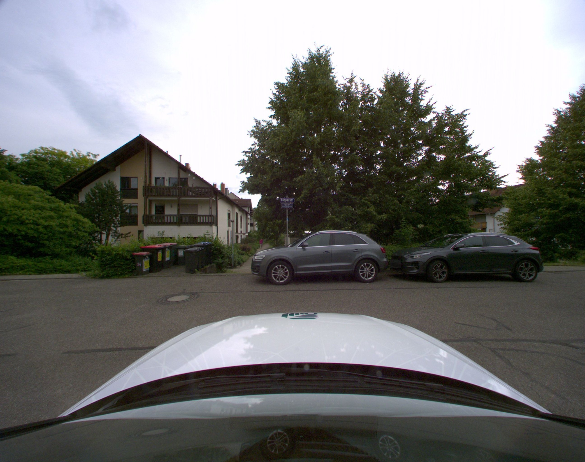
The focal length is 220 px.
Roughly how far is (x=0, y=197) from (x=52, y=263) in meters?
3.57

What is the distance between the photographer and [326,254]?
652cm

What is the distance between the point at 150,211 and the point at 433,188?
81.9ft

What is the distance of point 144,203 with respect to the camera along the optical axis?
22785 millimetres

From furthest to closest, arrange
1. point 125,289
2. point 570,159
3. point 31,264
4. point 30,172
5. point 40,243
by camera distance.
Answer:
point 30,172
point 570,159
point 40,243
point 31,264
point 125,289

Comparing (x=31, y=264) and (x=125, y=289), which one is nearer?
(x=125, y=289)

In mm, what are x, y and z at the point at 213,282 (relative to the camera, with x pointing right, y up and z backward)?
(-2616, -1621, -6858)

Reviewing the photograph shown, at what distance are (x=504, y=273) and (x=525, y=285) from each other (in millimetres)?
650

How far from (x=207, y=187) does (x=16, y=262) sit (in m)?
15.1

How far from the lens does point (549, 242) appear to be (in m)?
16.1

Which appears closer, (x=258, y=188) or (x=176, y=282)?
(x=176, y=282)

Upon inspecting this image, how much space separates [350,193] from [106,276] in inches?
455

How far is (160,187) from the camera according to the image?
2161 centimetres

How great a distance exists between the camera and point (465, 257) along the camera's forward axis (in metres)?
6.53

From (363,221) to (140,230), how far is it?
23.0 m

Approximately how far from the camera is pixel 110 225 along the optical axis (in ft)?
55.5

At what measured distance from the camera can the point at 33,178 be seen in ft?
89.9

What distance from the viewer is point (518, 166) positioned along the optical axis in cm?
1621

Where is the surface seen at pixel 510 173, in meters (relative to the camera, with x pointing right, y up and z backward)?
(10.92, 2.84, -11.16)

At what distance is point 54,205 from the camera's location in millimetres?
11843

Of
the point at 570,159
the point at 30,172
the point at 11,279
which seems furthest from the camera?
the point at 30,172

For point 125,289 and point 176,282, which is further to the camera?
point 176,282

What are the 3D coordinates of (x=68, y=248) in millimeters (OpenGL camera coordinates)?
(-12832, -1046, -12314)
